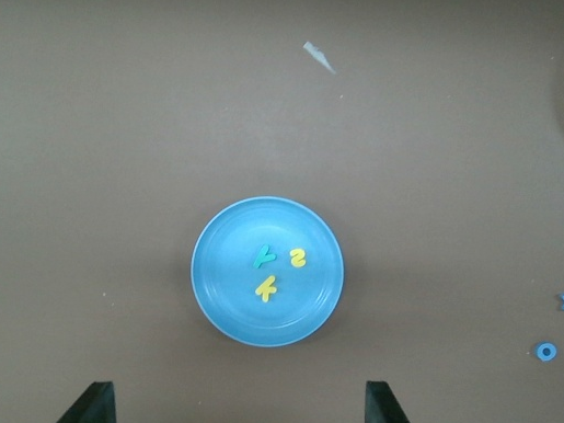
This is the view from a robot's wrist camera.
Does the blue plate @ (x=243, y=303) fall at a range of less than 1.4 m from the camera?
Yep.
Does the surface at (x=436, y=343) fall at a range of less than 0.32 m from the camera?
Nope.
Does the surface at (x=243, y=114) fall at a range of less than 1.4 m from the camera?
Yep.
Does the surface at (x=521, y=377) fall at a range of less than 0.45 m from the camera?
Nope.
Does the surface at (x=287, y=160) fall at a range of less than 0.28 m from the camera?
Nope.
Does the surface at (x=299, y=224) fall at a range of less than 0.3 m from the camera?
Nope.
